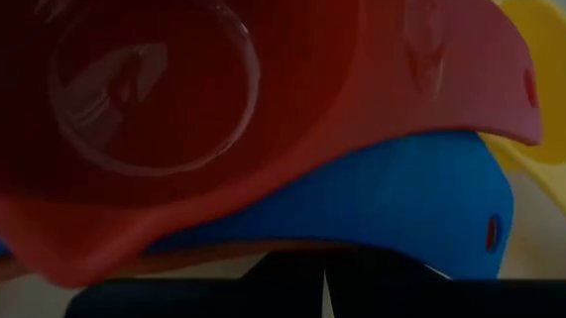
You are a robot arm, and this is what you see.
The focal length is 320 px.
How far from the point at (530, 10) is the point at (52, 287), in centimeters?
around 18.0 centimetres
Please verify whether the lens is less than 6.7 centimetres from the point at (528, 159).
nope
The point at (530, 10) vs the point at (52, 287): is the first one farther from the camera?
yep
camera to the point at (407, 35) distance pls
Report lengths in centimeters.
around 6.5 centimetres
From the camera's point of view, is the point at (486, 223) more than 17 centimetres away?
nope
10 centimetres — is the point at (469, 222) closer than that to the camera?
yep
how far away is the point at (361, 215) from the camera in this shot
Report lengths in centimeters.
around 6.8 centimetres
